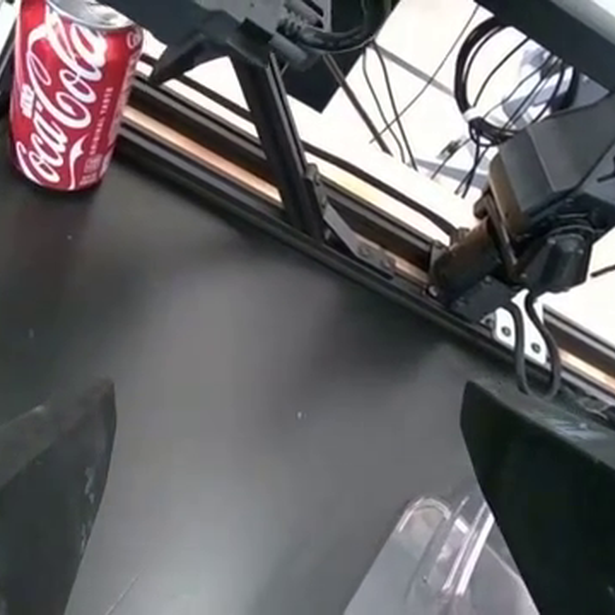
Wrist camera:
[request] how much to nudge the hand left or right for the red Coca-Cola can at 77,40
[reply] Roughly 0.089 m left.
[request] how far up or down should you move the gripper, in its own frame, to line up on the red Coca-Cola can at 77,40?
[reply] Looks like 0.086 m up.
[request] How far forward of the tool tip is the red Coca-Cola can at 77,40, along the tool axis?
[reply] Around 0.212 m forward.
